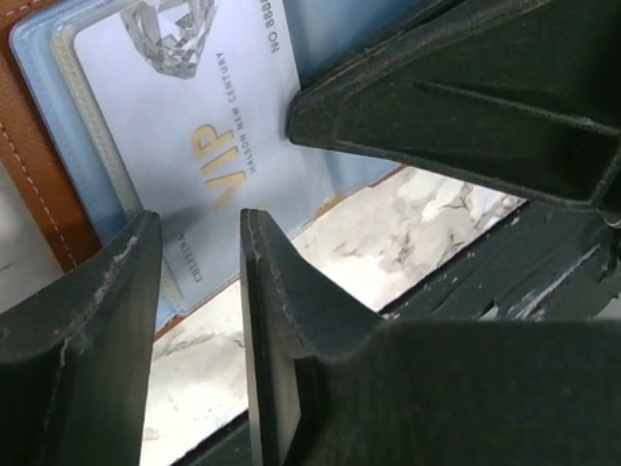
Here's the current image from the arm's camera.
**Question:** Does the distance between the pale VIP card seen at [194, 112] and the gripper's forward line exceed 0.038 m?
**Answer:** no

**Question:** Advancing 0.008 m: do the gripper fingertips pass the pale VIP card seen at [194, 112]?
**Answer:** no

